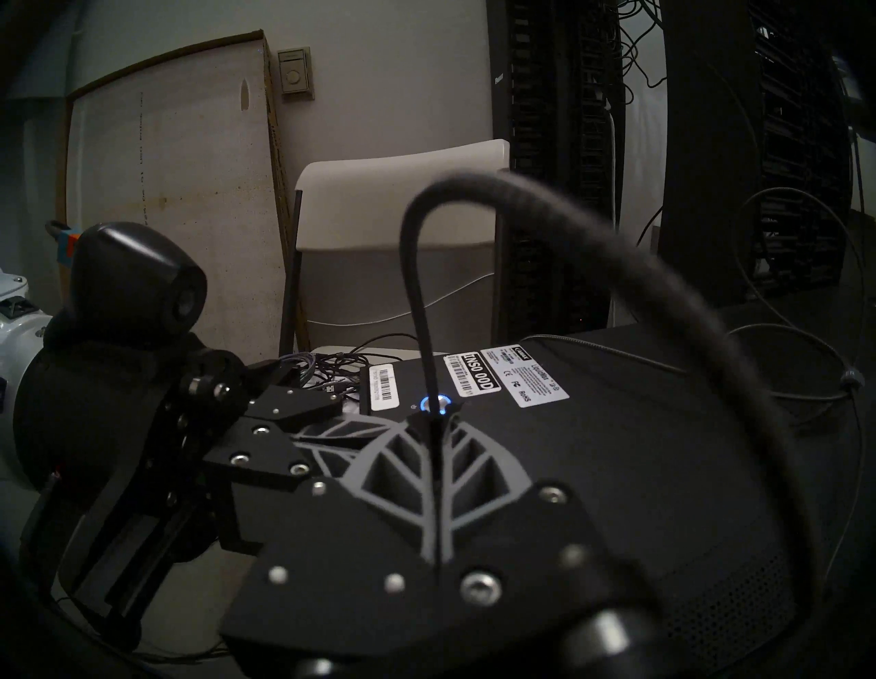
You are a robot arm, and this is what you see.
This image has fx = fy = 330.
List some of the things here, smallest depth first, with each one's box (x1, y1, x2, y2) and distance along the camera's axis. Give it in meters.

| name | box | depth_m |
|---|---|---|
| black cable bundle | [281, 333, 417, 402] | 0.635 |
| large white board | [66, 40, 284, 363] | 0.686 |
| beige wall switch | [278, 47, 314, 99] | 0.754 |
| black server rack | [487, 0, 625, 341] | 0.771 |
| white folding chair | [281, 140, 509, 354] | 0.977 |

